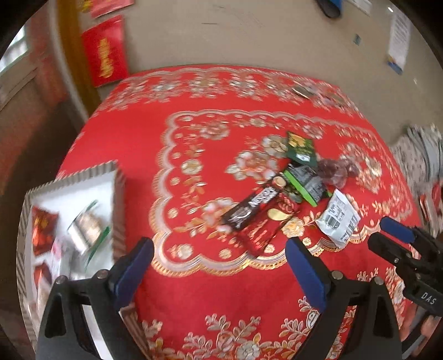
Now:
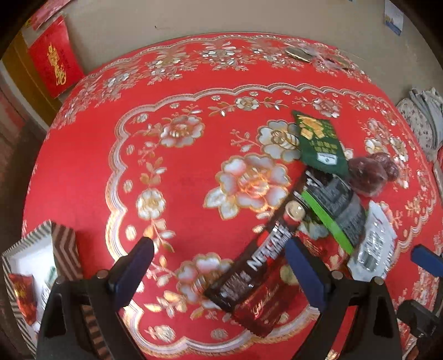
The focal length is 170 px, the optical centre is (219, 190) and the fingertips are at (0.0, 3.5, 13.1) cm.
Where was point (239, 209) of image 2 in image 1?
[246, 176]
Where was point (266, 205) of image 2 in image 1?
[262, 177]
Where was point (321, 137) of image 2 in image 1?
[302, 146]
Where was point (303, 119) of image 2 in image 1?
[292, 135]
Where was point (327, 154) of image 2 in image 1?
[303, 155]
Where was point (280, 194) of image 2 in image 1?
[271, 173]
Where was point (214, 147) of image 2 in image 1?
[234, 143]
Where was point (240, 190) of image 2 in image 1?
[248, 167]
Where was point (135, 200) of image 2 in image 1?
[181, 164]
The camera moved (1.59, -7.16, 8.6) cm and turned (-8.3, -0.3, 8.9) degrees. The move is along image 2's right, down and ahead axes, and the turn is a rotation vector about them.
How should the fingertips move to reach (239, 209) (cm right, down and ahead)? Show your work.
Match in image 1: (246, 176)
Lens distortion: small
Corrected for the turn = (246, 176) rotated by (8.3, 0.3, -8.9) degrees = (243, 147)
Parallax in y = 147 − 209 = -62 px
Pixels from centre = 147 − 190 = -43 px
Depth = (focal length × move down − pixels from centre × move ahead) / parallax = (170 × (-7.16) − (-43) × 8.6) / (-62) = (-1217.2 − (-369.8)) / (-62) = -847.4 / (-62) = 13.7 cm
Right of the camera = (x − centre x) × depth / focal length = (239 − 219) × 13.7 / 170 = 1.6 cm
Down from the camera = (y − centre y) × depth / focal length = (209 − 190) × 13.7 / 170 = 1.5 cm
From the fingertips = (right, down, depth) − fingertips = (1.6, 1.5, 13.7) − (0.0, 3.5, 13.1) = (1.6, -2.0, 0.6) cm
Between the fingers? maybe
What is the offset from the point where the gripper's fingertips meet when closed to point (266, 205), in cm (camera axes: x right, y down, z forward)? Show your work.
Match in image 1: (262, 177)
Lens distortion: small
Corrected for the turn = (262, 177) rotated by (8.3, 0.3, -8.9) degrees = (259, 145)
Parallax in y = 145 − 205 = -60 px
Pixels from centre = 145 − 190 = -45 px
Depth = (focal length × move down − pixels from centre × move ahead) / parallax = (170 × (-7.16) − (-45) × 8.6) / (-60) = (-1217.2 − (-387)) / (-60) = -830.2 / (-60) = 13.8 cm
Right of the camera ≈ 4.0 cm
Down from the camera ≈ 1.2 cm
From the fingertips = (right, down, depth) − fingertips = (4.0, 1.2, 13.8) − (0.0, 3.5, 13.1) = (4.0, -2.3, 0.7) cm
Between the fingers? no
